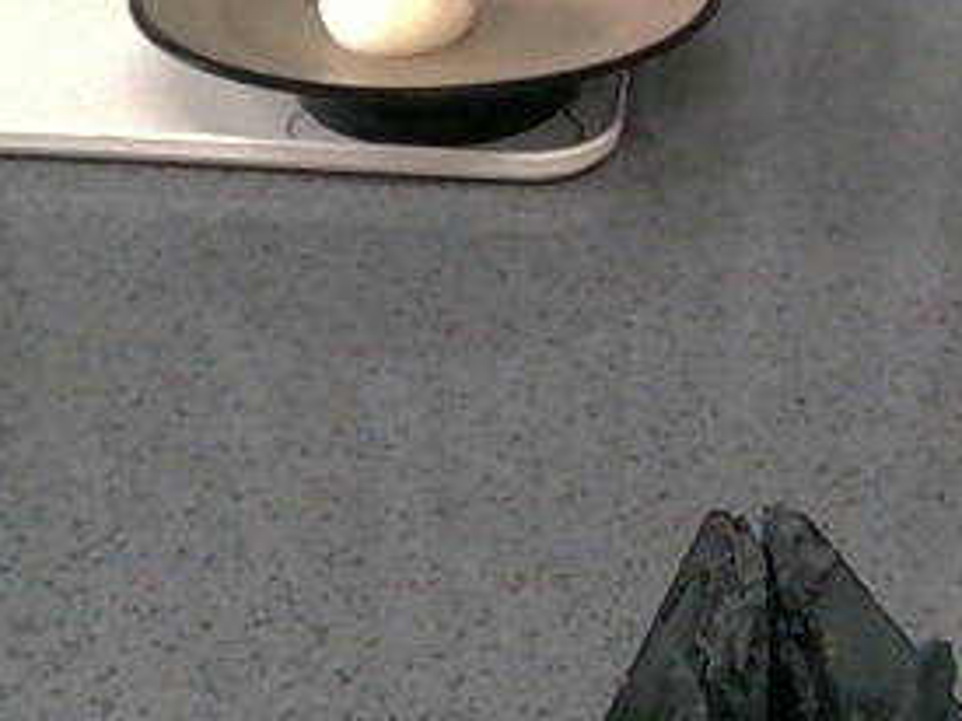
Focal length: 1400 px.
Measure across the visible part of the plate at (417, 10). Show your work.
Actual size ≈ 21.1 cm
Opposite edges: (134, 10), (715, 10)
Size in the image = 715 − 134 = 581 px
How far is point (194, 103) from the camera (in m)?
0.542
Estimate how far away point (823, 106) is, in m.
0.566
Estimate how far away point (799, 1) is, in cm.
66.7
